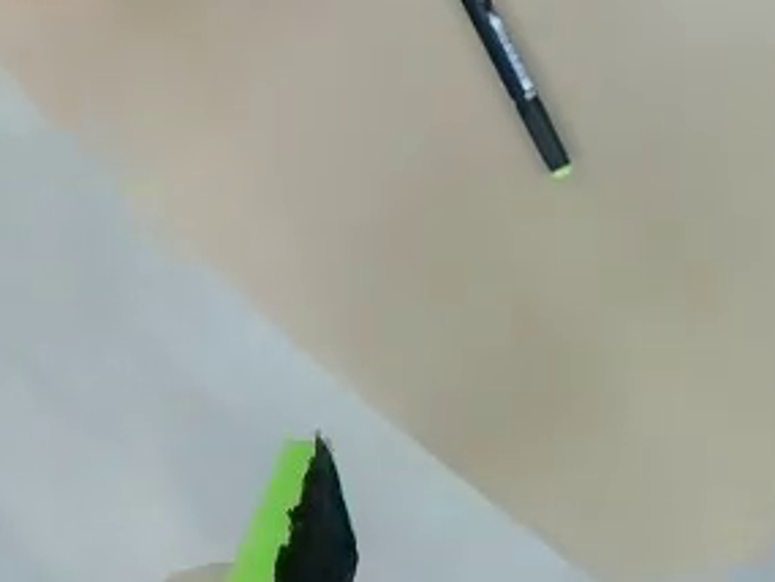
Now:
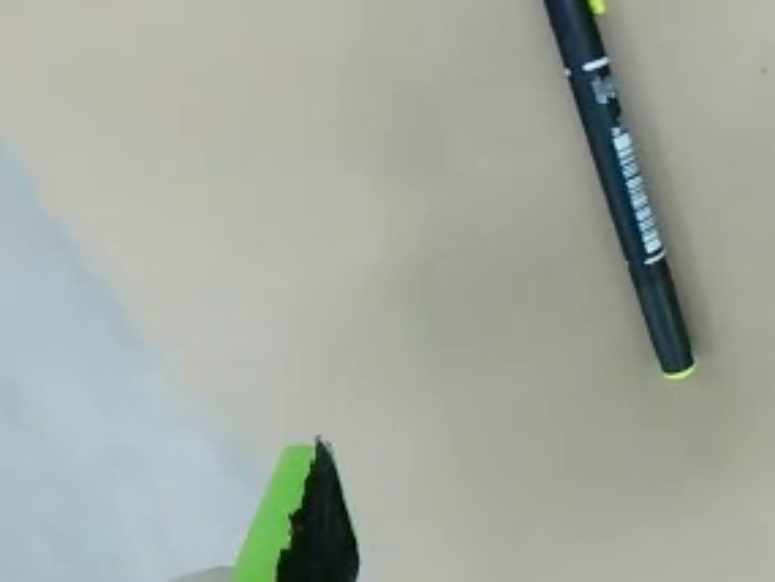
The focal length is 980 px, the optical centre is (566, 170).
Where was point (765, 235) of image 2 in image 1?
[599, 70]
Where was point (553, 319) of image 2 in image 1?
[472, 158]
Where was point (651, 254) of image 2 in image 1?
[527, 91]
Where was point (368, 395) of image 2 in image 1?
[353, 247]
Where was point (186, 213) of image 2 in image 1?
[206, 142]
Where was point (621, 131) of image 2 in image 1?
[495, 17]
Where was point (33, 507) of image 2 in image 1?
out of view
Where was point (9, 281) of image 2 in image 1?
out of view
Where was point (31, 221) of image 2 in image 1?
out of view
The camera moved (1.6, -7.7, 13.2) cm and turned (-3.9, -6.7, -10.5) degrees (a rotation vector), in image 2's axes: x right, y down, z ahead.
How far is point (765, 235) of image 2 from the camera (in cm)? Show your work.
Match in image 1: (599, 70)
Lens distortion: small
Corrected for the turn = (599, 70) rotated by (3.9, 6.7, 10.5) degrees = (739, 19)
Disparity in y = 19 − 235 = -216 px
Pixels from centre = 19 − 170 = -151 px
Depth = (focal length × move down − pixels from centre × move ahead) / disparity = (980 × (-7.7) − (-151) × 13.2) / (-216) = (-7546 − (-1993.2)) / (-216) = -5552.8 / (-216) = 25.7 cm
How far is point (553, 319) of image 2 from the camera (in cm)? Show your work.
Match in image 1: (472, 158)
Lens distortion: small
Corrected for the turn = (472, 158) rotated by (3.9, 6.7, 10.5) degrees = (596, 85)
Disparity in y = 85 − 319 = -234 px
Pixels from centre = 85 − 170 = -85 px
Depth = (focal length × move down − pixels from centre × move ahead) / disparity = (980 × (-7.7) − (-85) × 13.2) / (-234) = (-7546 − (-1122)) / (-234) = -6424 / (-234) = 27.5 cm
